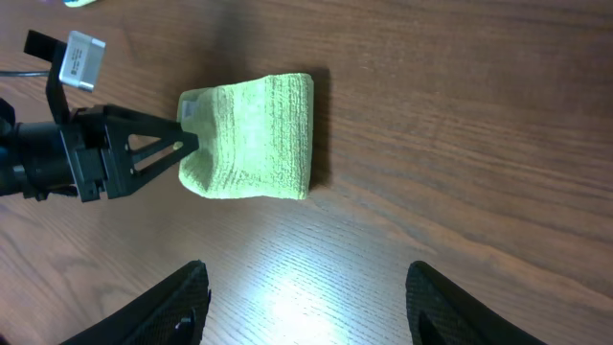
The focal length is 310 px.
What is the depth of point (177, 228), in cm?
36.6
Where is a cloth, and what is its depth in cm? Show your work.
Location: (247, 118)
Opposite edges: (245, 82), (245, 196)
Apparent span = 196 - 82 = 114 px
True span: about 10.9 cm
Distance = focal length * true span / apparent span = 310 * 10.9 / 114 = 29.6 cm
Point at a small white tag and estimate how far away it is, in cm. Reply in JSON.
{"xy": [188, 106], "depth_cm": 33.9}
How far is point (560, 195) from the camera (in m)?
0.22
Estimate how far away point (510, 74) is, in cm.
24.3
